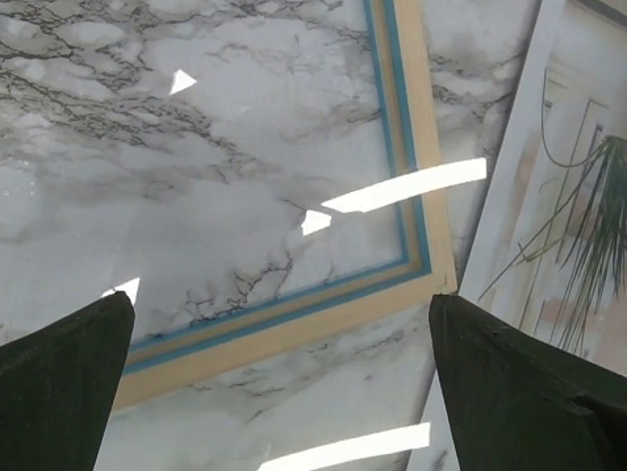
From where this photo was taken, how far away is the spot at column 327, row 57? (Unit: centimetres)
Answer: approx. 25.5 cm
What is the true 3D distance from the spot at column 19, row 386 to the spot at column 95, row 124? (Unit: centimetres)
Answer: approx. 15.8 cm
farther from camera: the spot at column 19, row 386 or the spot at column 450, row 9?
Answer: the spot at column 450, row 9
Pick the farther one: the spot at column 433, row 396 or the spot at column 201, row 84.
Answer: the spot at column 433, row 396
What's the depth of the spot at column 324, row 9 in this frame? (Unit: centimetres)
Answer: approx. 25.1 cm
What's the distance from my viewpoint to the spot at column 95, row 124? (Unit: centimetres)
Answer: approx. 22.1 cm
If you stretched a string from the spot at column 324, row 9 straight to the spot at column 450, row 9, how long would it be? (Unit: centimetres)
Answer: approx. 7.3 cm
